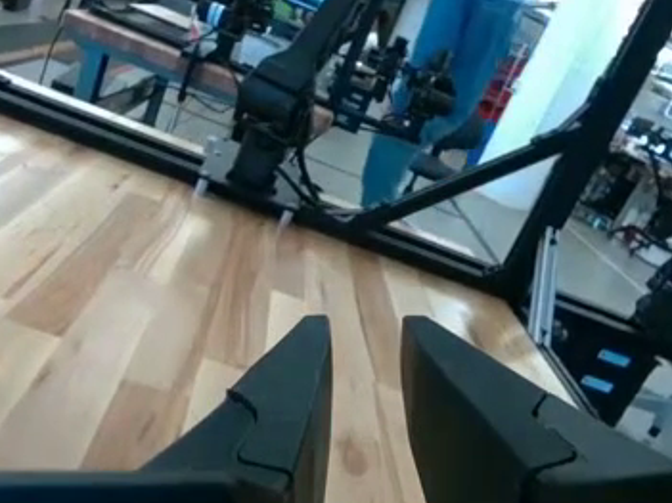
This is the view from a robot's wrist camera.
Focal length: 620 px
**Question:** Is point (217, 371) more in the foreground than point (177, 152)?
**Answer:** Yep.

**Question:** From the camera, how far is point (129, 234) (cm)? Leave out the unit.
**Answer:** 55.6

**Question:** Point (255, 377) from point (177, 152), distance (cm)? Leave out the unit.
**Answer:** 72.9

**Question:** What's the 3D distance point (129, 234) to point (458, 496) (cm)? Leave out the unit.
**Answer:** 52.1

**Question:** what is distance of point (458, 496) to the camera
Give it in cm. Leave out the unit.
**Answer:** 7.8

